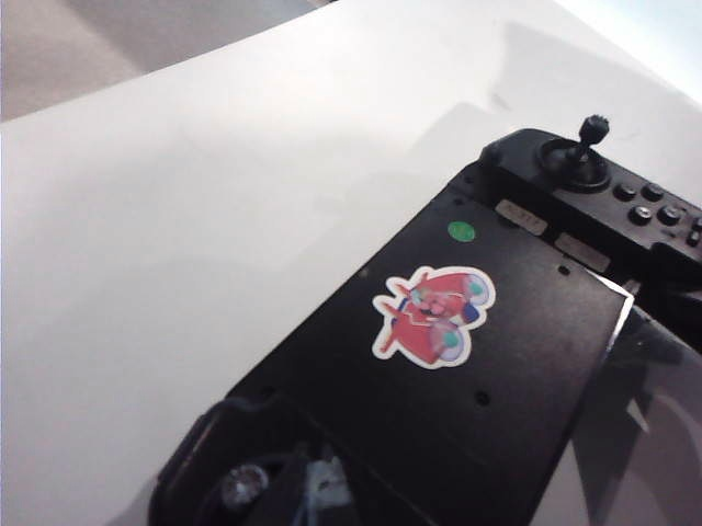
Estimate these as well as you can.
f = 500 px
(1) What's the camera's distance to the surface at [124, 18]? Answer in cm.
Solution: I'd estimate 129.9 centimeters.
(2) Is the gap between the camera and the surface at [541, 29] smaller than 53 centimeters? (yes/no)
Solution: Yes.
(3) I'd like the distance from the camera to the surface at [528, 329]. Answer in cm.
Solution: The surface at [528, 329] sits about 16.1 centimeters away.
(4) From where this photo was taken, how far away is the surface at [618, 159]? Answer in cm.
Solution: Close to 28.9 centimeters.
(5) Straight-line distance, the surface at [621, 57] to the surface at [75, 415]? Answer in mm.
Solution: My estimate is 399 millimeters.
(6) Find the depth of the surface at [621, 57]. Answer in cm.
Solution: Its depth is about 36.3 centimeters.
